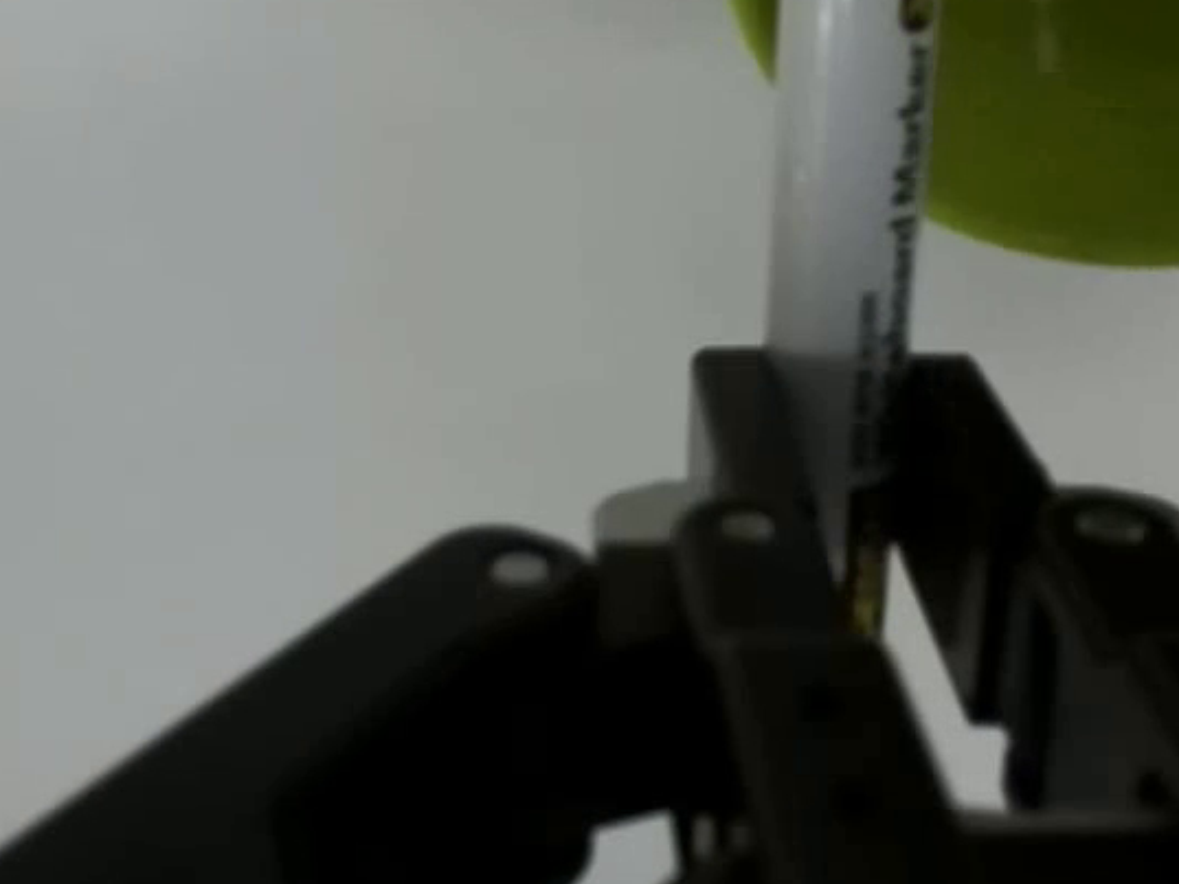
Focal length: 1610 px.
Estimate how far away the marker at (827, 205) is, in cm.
15.7
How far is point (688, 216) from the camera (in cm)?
32.5
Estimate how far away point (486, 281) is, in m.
0.353
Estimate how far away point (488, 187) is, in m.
0.334
